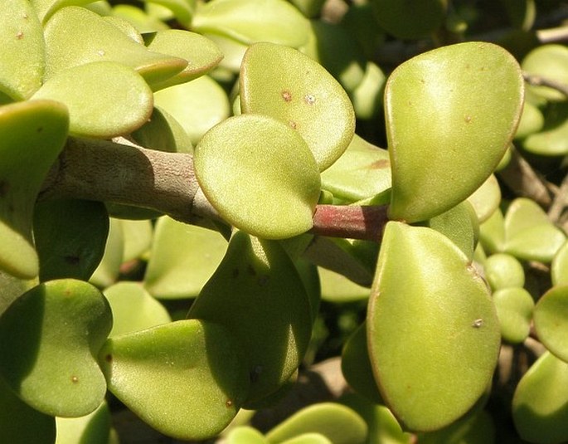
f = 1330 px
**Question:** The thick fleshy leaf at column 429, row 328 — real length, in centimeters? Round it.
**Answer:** 2

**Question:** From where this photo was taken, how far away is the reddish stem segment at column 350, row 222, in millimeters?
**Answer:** 129

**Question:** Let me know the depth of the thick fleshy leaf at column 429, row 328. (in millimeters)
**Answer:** 123

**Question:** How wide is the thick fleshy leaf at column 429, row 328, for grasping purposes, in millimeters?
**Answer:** 12

